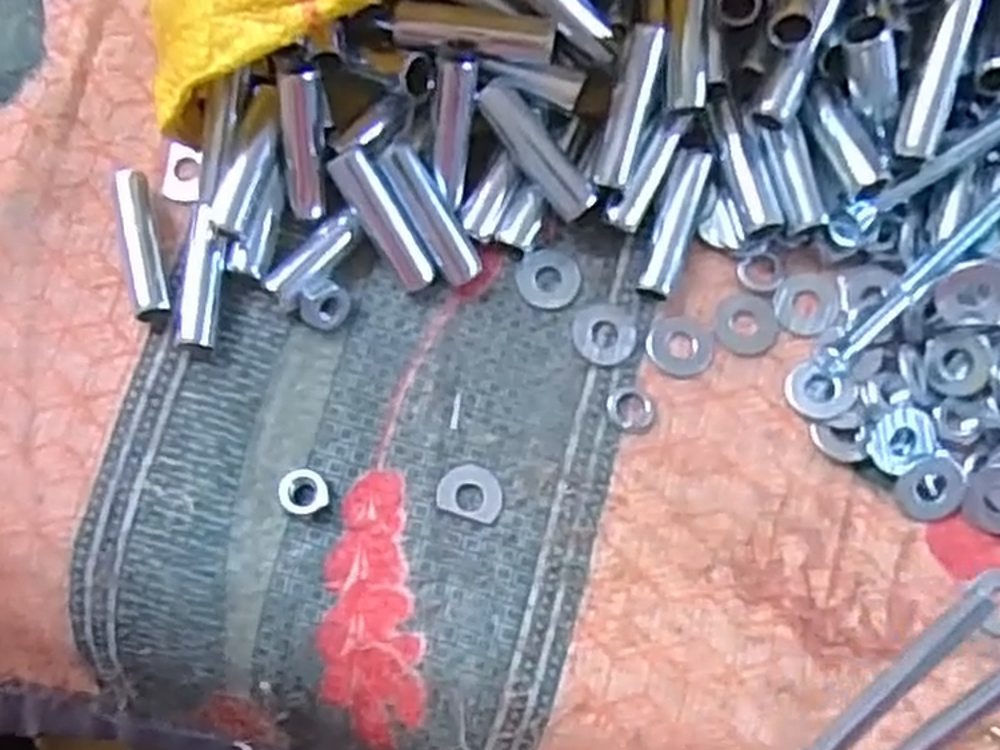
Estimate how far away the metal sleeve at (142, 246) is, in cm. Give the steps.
Edges: (124, 169), (155, 322)
Actual size ~ 4.5 cm
Apparent size = sqrt((155 - 124)**2 + (322 - 169)**2) = 156 px
Focal length ~ 930 px
Distance from the camera = focal length * actual size / apparent size = 930 * 4.5 / 156 = 26.8 cm
